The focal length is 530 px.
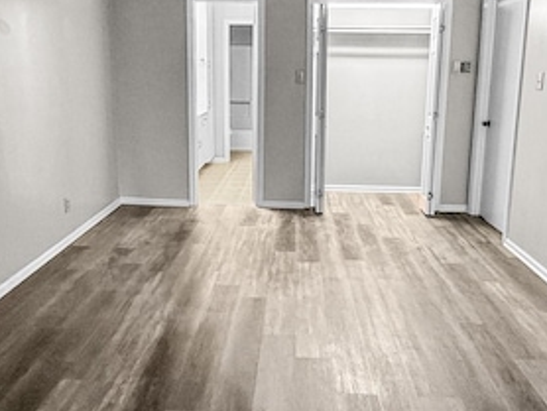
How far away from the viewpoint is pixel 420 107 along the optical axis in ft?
19.3

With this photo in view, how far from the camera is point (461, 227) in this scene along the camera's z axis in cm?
484

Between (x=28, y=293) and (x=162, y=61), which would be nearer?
(x=28, y=293)

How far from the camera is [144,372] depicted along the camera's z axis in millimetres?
2548

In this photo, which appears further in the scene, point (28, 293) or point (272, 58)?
point (272, 58)

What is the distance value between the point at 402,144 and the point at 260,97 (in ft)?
6.27

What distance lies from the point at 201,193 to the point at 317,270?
2628 mm

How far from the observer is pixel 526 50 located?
3.82 meters

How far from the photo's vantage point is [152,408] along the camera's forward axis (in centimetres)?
230

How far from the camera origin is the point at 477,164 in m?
5.02

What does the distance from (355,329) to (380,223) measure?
210cm

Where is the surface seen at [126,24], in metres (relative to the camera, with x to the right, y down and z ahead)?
(-1.41, -1.76, 4.93)

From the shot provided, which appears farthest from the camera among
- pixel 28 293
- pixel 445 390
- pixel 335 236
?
pixel 335 236

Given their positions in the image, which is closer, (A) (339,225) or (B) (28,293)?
(B) (28,293)

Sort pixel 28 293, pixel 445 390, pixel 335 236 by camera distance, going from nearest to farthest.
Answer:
pixel 445 390, pixel 28 293, pixel 335 236

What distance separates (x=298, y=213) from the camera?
5.22 metres

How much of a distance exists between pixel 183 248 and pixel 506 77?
3.08m

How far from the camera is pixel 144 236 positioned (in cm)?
447

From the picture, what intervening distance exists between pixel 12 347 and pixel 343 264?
2.20 metres

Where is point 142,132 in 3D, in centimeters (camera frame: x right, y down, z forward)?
(-131, -75, 522)

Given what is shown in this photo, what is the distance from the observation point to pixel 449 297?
3.37 metres

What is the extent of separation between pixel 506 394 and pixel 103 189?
383 cm

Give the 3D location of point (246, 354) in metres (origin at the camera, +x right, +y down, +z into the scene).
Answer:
(-0.13, 0.74, 2.71)
